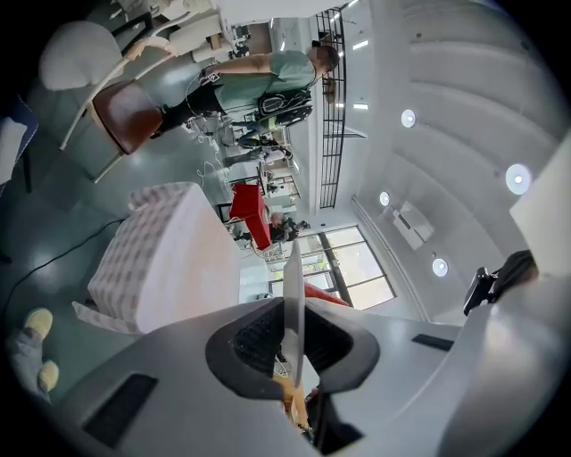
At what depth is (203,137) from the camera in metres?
1.734

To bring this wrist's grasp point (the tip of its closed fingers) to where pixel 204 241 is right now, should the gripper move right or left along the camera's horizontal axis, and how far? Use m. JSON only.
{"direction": "left", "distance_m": 0.385}

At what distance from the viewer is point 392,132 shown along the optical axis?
3.663 metres

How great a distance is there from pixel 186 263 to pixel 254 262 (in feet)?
10.860

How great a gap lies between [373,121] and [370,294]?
6.114m

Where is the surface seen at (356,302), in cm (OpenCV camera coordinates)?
(221.9, 234.4, 376.8)

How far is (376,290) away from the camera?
12.798ft

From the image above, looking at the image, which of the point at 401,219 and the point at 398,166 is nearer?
the point at 401,219

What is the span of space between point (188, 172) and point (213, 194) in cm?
62.0

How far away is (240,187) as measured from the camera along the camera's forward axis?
1960 millimetres

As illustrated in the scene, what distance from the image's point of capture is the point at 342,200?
20.021 ft

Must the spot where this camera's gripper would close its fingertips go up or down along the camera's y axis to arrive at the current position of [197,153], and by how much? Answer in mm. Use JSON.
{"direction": "up", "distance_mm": 1139}

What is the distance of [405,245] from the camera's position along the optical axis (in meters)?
4.027

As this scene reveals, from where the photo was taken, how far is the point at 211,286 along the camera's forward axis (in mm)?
532

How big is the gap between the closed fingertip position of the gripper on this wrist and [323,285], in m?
4.735

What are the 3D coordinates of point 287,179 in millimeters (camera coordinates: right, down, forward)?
(22, -3078, 8084)

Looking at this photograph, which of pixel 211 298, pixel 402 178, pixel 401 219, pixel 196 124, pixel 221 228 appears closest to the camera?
pixel 211 298

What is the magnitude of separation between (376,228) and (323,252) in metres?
2.323

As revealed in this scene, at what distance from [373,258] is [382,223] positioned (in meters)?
1.485

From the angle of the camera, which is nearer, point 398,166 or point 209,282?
point 209,282

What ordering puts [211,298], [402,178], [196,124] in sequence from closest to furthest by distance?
1. [211,298]
2. [196,124]
3. [402,178]

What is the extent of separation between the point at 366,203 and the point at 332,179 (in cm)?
212.6

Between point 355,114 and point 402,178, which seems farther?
point 355,114

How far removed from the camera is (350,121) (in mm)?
5137

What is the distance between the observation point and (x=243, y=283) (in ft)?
8.147

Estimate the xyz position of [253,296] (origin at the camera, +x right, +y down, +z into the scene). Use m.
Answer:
(-0.775, 1.561, 2.890)

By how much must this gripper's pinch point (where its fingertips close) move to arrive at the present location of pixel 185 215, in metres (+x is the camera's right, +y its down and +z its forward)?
(-0.400, -0.107, 0.336)
